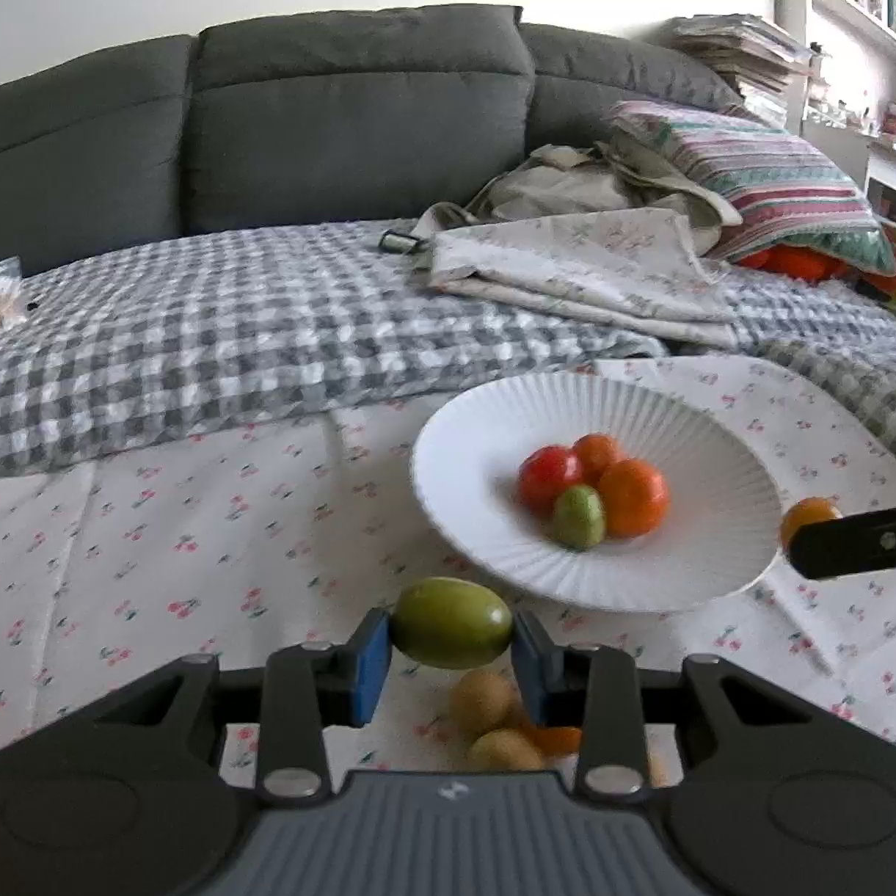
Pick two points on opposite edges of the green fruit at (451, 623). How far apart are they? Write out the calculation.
Real size ≈ 2.3 cm
Edge pixels: (445, 668), (457, 579)
Size in the image = √((457 − 445)² + (668 − 579)²) = 90 px
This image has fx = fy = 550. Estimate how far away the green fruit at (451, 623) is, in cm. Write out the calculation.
Distance = focal length × real size / size in the image = 550 × 2.3 / 90 = 14.1 cm
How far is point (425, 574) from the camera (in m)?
0.28
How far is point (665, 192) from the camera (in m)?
0.58
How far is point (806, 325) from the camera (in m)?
0.52
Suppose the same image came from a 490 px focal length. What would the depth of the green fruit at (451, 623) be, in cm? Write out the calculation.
Distance = focal length × real size / size in the image = 490 × 2.3 / 90 = 12.5 cm
